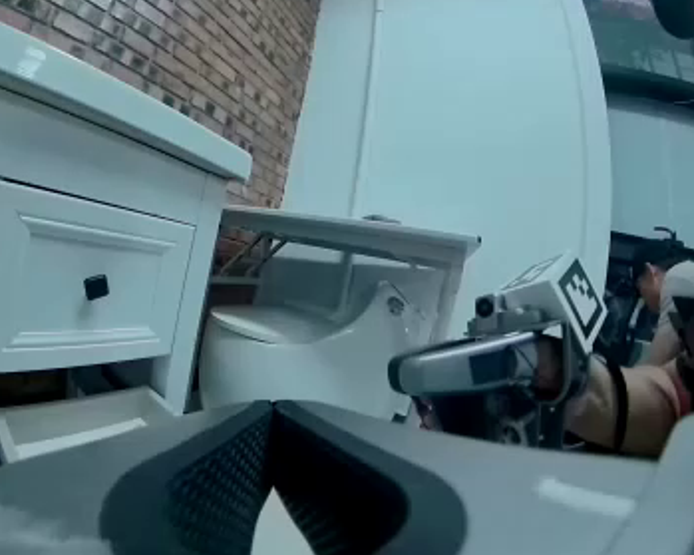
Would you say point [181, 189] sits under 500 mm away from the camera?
Yes

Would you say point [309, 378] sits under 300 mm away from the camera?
No

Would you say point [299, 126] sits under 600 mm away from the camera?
No

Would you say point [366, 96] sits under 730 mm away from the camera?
No

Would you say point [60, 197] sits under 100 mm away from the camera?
No

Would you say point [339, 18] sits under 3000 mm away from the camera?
Yes

